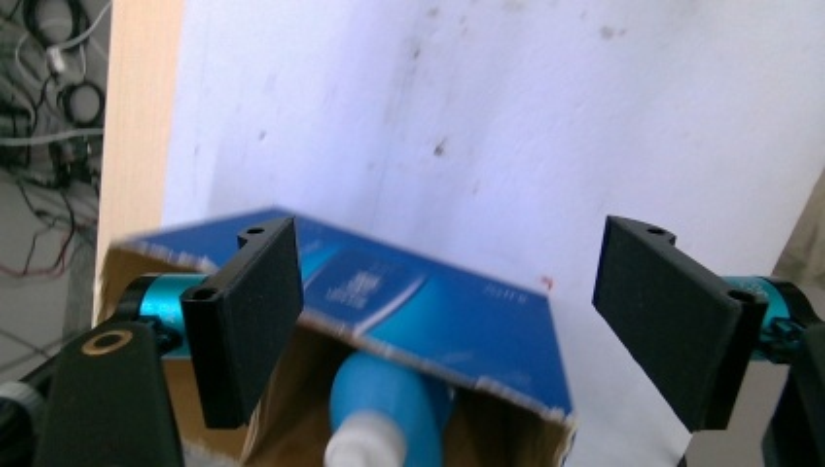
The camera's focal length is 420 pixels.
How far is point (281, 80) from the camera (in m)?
0.35
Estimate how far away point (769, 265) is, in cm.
30.2
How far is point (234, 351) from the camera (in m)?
0.07
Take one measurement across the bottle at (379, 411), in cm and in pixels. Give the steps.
Actual size ≈ 5.8 cm
Edge pixels: (332, 407), (446, 418)
Size in pixels = √((446 - 332)² + (418 - 407)²) = 115 px
